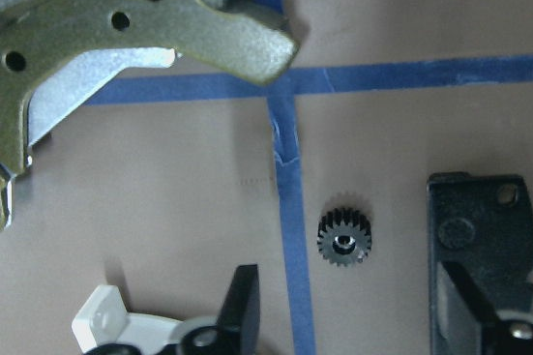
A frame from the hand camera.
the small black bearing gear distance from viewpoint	18 centimeters
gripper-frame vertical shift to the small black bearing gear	1 centimeter up
